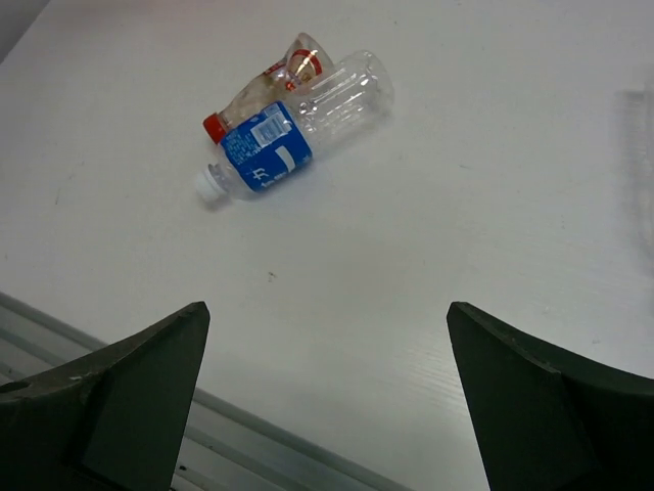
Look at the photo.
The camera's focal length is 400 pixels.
Input: How far is the spot at <394, 276> from the blue-labelled bottle at <296, 131>, in mm? (Use "absent" if it's out of view.)
Output: 157
Input: does the camera sit more than 200 mm from the spot at <502, 414>
Return a boolean.
Output: False
